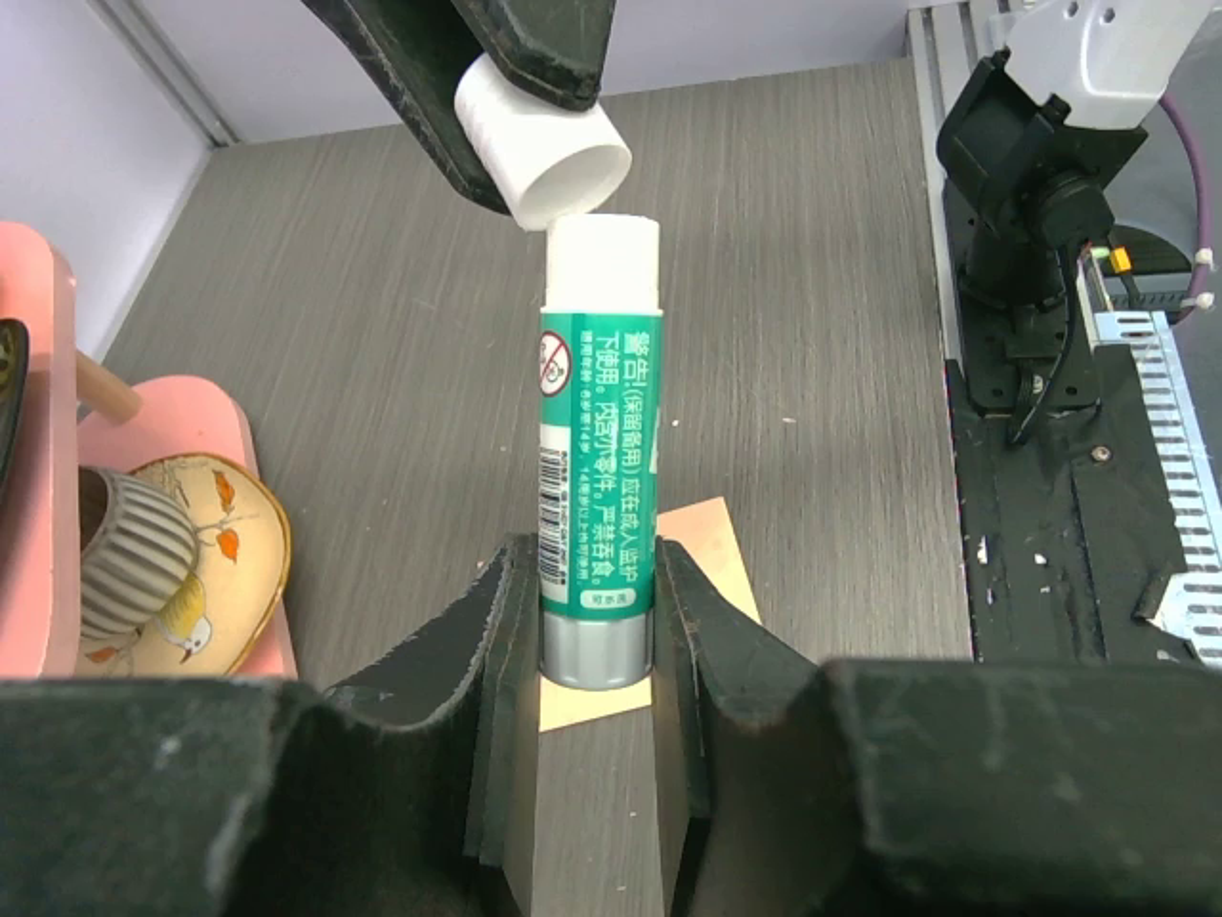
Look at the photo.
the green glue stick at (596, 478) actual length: 7 cm
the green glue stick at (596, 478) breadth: 2 cm
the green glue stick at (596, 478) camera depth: 11 cm
